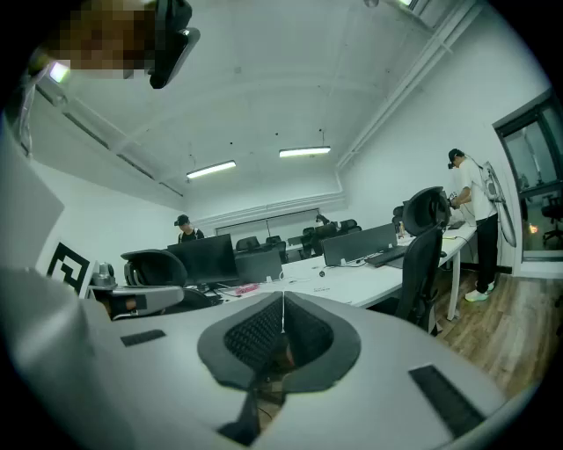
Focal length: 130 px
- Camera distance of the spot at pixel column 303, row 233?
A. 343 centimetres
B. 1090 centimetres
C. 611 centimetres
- A.
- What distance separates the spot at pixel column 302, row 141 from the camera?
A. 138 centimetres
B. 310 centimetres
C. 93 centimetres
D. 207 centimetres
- B.
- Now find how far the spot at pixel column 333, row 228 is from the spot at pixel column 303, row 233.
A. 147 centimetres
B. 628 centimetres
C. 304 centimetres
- A.
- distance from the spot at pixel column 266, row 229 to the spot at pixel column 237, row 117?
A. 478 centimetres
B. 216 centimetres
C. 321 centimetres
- C.
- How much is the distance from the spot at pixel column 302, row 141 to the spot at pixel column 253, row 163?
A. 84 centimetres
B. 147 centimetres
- B.
